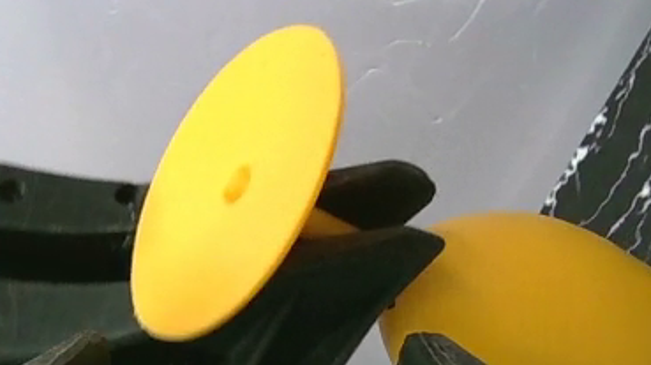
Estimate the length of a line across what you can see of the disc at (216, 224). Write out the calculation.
Physical size ≈ 7.3 cm
Opposite edges: (160, 337), (314, 29)
Apparent size = √((314 − 160)² + (337 − 29)²) = 344 px
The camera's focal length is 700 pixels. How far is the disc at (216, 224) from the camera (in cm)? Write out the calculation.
Distance from the camera = focal length × physical size / apparent size = 700 × 7.3 / 344 = 14.9 cm
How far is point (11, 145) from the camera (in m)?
0.54
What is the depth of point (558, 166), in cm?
64.8
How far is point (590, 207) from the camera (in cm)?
60.2
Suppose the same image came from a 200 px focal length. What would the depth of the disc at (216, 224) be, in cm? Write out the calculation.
Distance from the camera = focal length × physical size / apparent size = 200 × 7.3 / 344 = 4.2 cm
